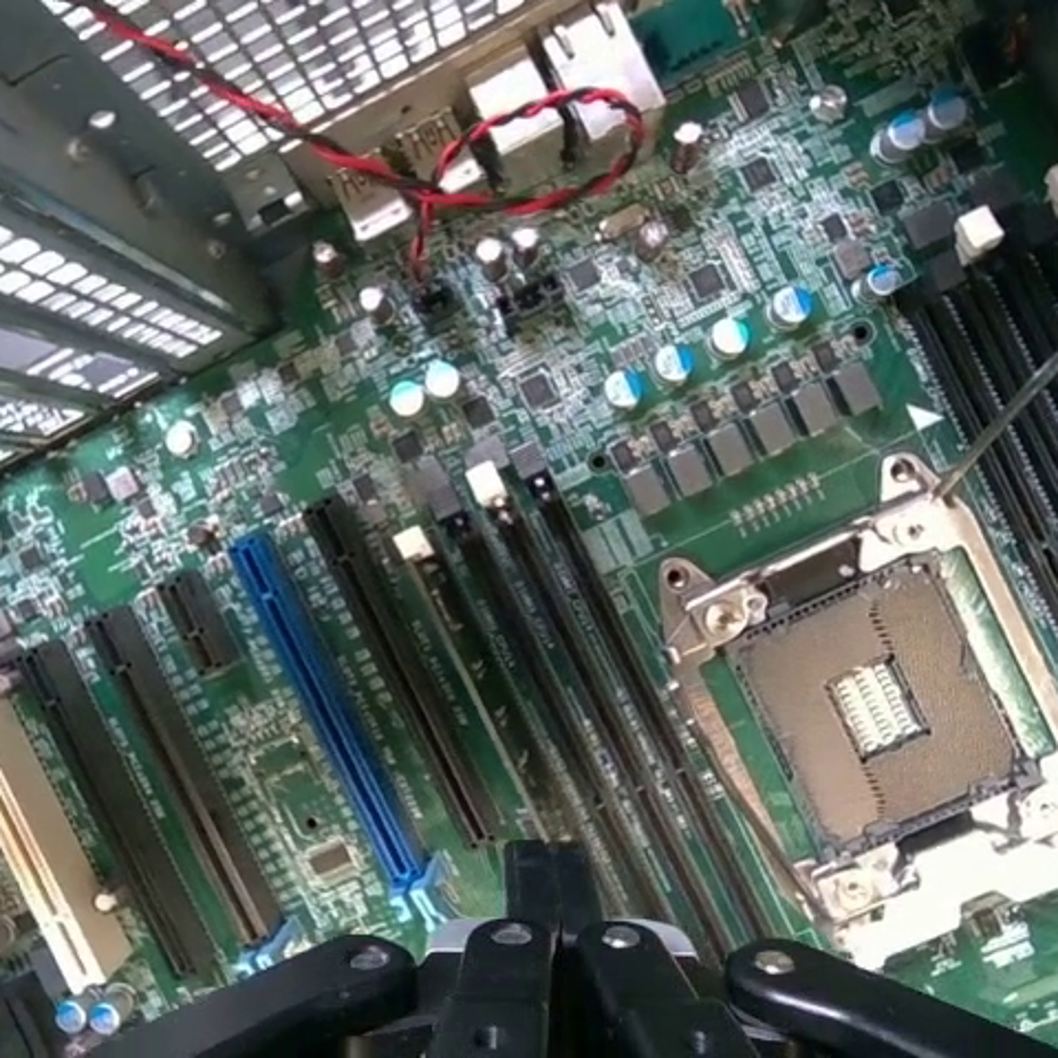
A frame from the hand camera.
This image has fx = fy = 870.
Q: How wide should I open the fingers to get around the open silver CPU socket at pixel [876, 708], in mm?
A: 79 mm
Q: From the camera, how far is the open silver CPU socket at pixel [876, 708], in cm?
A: 20.2 cm
